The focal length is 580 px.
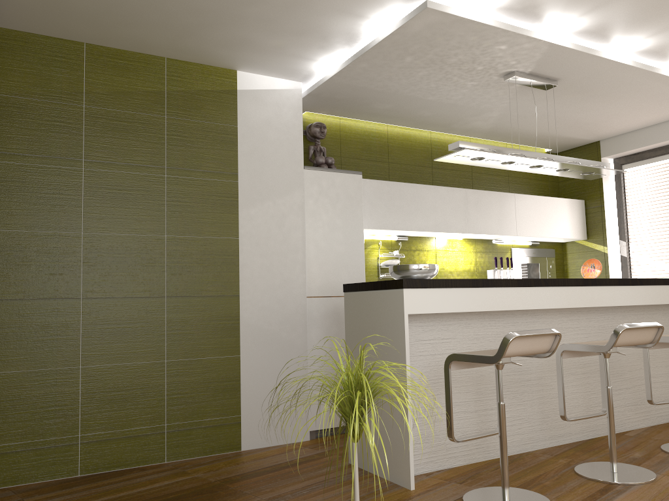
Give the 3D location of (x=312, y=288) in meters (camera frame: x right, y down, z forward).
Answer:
(-0.17, 0.29, 4.44)

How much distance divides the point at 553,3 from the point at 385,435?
2.73m

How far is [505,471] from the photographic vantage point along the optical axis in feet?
9.44

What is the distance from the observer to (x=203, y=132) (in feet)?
13.5

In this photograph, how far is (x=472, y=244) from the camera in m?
5.90

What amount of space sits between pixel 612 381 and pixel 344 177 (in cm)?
255

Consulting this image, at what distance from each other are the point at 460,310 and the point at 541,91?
2.26 m

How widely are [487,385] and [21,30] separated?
3.68 meters

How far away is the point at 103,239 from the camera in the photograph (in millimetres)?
3730

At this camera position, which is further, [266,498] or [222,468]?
[222,468]

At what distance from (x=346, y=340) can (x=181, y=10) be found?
7.35ft

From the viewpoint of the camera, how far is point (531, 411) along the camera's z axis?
12.7 feet

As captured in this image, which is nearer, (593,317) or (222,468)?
(222,468)

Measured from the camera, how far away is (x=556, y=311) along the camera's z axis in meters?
4.08

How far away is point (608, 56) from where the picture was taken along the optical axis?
4.06 meters

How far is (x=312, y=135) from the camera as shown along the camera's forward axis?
16.2ft

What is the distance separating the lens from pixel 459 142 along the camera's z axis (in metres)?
3.89

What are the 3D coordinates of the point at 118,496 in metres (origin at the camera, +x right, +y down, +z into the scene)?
(-1.17, 1.33, 3.13)

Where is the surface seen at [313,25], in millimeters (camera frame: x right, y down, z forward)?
(-129, -1415, 3632)

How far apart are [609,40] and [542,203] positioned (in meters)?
2.25

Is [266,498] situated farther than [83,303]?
No

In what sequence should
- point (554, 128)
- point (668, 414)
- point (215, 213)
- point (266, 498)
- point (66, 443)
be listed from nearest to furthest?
1. point (266, 498)
2. point (66, 443)
3. point (215, 213)
4. point (668, 414)
5. point (554, 128)

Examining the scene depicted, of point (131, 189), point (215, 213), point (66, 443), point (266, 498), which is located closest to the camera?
point (266, 498)
